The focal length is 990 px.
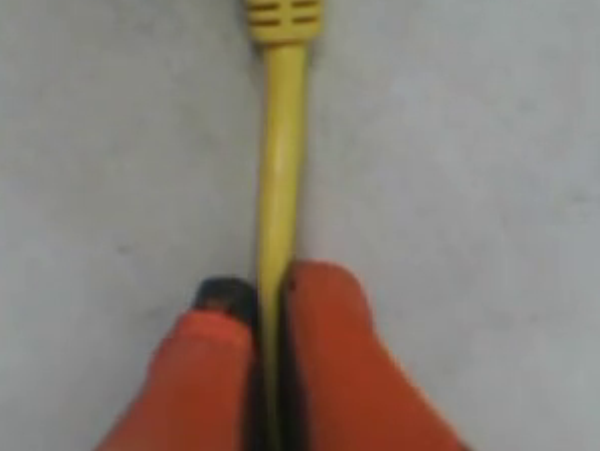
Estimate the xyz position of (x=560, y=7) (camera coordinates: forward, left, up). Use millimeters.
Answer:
(129, -34, 29)

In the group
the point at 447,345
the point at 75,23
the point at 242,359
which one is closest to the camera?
the point at 242,359

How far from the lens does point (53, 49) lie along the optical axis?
0.395ft

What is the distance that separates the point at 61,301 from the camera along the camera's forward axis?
0.13 m

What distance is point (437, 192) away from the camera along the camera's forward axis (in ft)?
0.44

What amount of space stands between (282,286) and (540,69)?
46 millimetres

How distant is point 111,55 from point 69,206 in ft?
0.07

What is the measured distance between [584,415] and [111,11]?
3.41 inches

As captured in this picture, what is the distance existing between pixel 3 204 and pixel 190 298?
0.089ft

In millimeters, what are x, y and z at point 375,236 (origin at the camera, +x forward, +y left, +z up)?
(134, -10, -1)

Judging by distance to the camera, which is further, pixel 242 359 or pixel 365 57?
pixel 365 57

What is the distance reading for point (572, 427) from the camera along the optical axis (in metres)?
0.15

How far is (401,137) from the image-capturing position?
0.430 ft

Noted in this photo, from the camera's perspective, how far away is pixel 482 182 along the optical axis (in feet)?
0.44

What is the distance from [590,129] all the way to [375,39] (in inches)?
1.27

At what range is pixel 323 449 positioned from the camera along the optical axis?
8.3 cm

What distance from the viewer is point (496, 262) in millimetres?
138

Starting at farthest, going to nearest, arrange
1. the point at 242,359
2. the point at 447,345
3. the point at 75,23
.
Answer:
the point at 447,345
the point at 75,23
the point at 242,359

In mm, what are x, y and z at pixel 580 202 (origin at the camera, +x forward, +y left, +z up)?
(138, -38, 3)

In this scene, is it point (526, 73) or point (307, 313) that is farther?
point (526, 73)

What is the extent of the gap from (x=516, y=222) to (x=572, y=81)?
0.067 feet

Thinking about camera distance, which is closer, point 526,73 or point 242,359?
point 242,359

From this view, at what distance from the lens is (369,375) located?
94 mm
